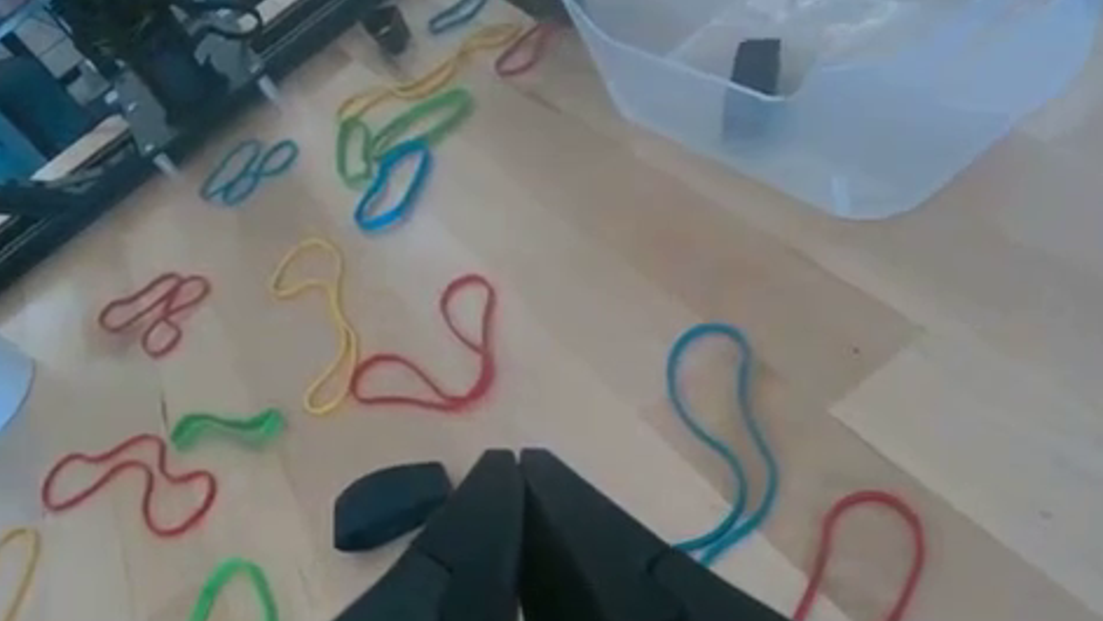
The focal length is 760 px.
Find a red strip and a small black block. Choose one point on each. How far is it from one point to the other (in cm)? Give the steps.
Red strip: pixel (69, 460), depth ≈ 45.2 cm
Small black block: pixel (387, 502), depth ≈ 30.6 cm
Difference in the image plane ≈ 20.1 cm
Depth difference = 45.2 − 30.6 = 14.6 cm
Distance = √(difference in the image plane² + depth difference²) = √(20.1² + 14.6²) = 24.8 cm
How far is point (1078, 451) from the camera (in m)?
0.224
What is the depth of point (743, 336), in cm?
29.9
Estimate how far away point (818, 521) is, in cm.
24.6
